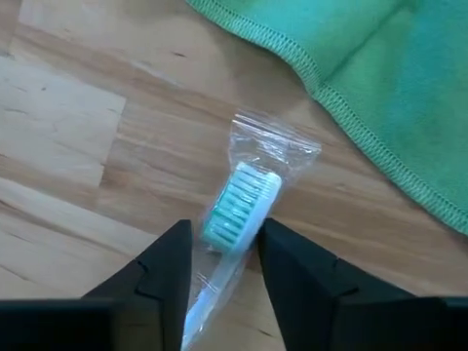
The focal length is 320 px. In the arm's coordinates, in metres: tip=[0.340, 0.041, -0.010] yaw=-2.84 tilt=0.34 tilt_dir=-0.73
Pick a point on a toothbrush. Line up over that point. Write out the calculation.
Toothbrush: at (249, 194)
Where the gripper would land: (230, 228)
Error right in the image ≈ 0.006 m
Error up in the image ≈ 0.013 m
Image right, in the arm's axes = (cos(yaw), sin(yaw)) = (cos(-2.84), sin(-2.84)) = (-0.955, -0.297)
Image up, in the arm's axes = (-sin(yaw), cos(yaw)) = (0.297, -0.955)
Move = error right × image right + error up × image up = 0.006 × (-0.955, -0.297) + 0.013 × (0.297, -0.955) = (-0.002, -0.014) m
Target = tip + move = (0.340, 0.041) + (-0.002, -0.014) = (0.338, 0.027) m
Distance to move = √((-0.002)² + (-0.014)²) = 0.014 m
Lined up before moving (within 0.02 m)? 0.014 < 0.02, so yes
